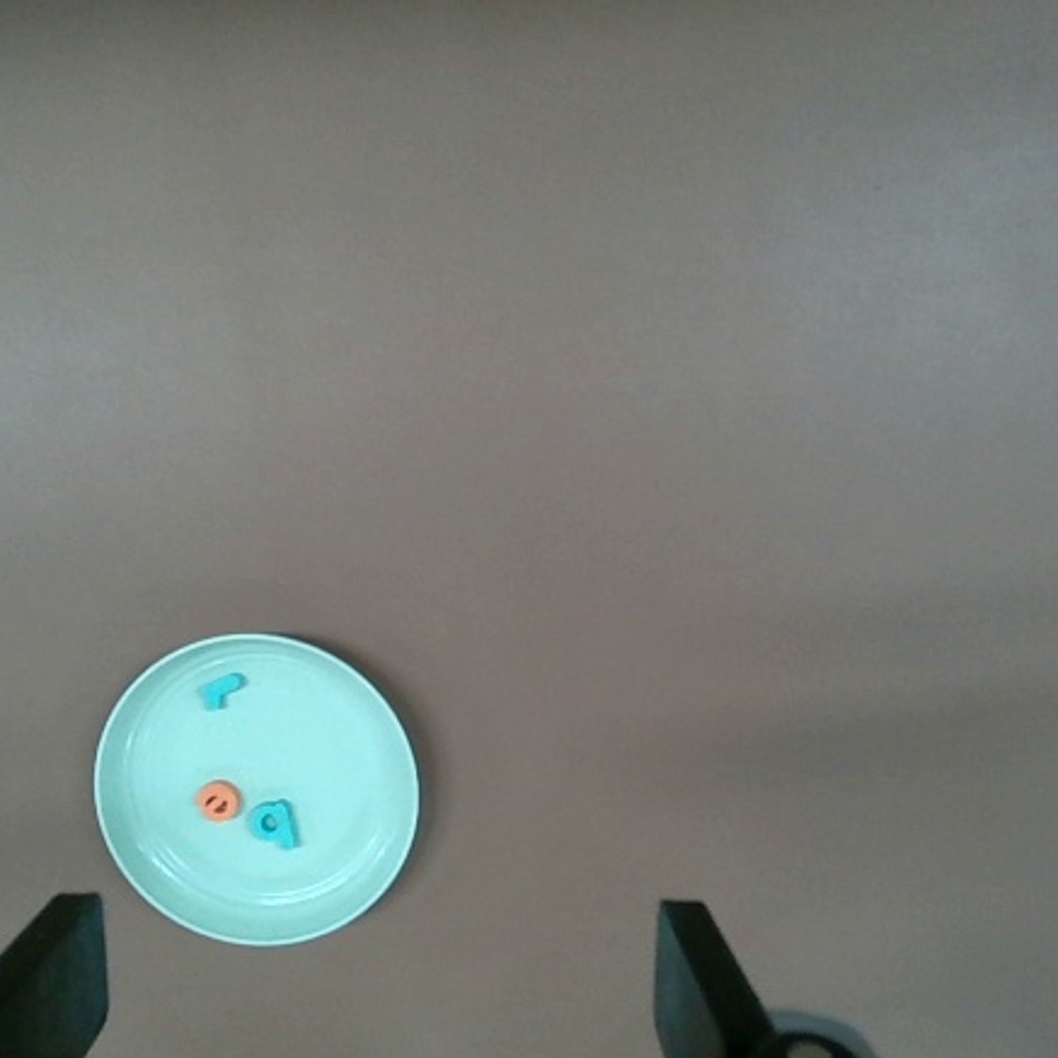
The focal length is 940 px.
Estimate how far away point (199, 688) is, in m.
0.576
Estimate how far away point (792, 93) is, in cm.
52.8
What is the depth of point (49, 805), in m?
0.599
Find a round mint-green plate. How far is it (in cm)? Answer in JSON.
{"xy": [340, 867], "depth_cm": 58.9}
